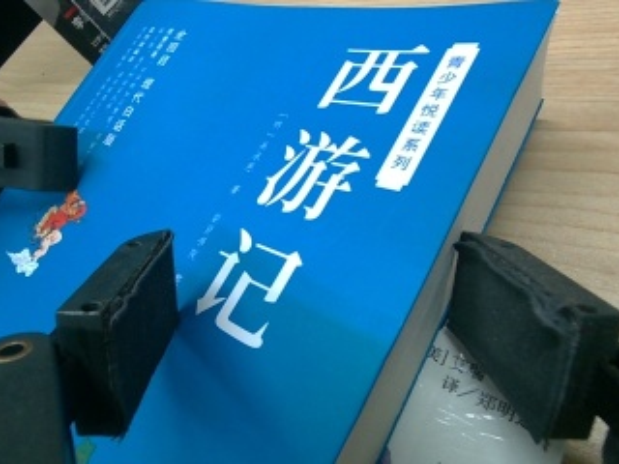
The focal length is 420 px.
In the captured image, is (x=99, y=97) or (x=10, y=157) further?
(x=99, y=97)

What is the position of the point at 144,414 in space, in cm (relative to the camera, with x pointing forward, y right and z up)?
(8.2, -3.3, -3.7)

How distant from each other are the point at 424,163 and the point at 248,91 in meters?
0.07

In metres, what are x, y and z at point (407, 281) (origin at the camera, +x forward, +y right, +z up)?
(0.077, 0.017, -0.009)

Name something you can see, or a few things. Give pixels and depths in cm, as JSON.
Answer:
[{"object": "book", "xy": [273, 192], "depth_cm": 11.1}]

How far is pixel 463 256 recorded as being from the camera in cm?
8.5

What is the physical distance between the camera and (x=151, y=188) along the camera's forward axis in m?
0.13

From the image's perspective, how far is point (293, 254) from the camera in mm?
99

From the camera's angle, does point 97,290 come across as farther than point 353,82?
No

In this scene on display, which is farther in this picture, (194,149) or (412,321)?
(194,149)

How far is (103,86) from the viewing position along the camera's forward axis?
0.576 ft

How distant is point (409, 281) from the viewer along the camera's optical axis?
77 millimetres

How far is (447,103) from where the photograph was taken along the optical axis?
104 millimetres

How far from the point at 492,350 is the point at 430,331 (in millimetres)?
13

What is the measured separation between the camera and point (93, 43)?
299 mm

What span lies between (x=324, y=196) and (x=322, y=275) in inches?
1.03

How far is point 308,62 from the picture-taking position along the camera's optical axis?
132mm

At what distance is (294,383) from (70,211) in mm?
112
